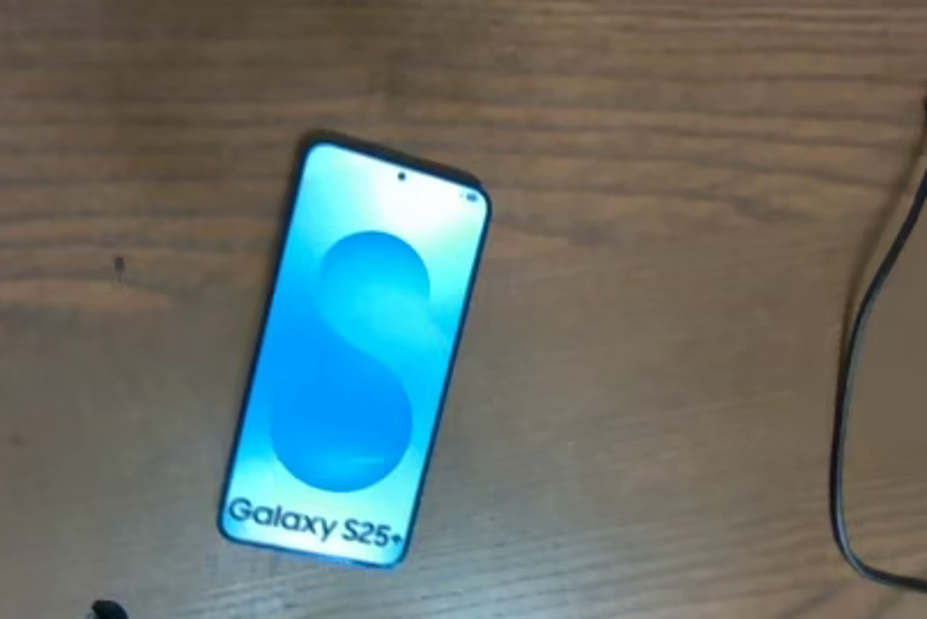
Estimate the phone at pixel (x=389, y=210)'s real width, not how big it looks in the image. I need it in mm.
74
Length of the phone at pixel (x=389, y=210) (longest side) (mm)?
159
The phone at pixel (x=389, y=210) is how far from the camera (mm)?
288
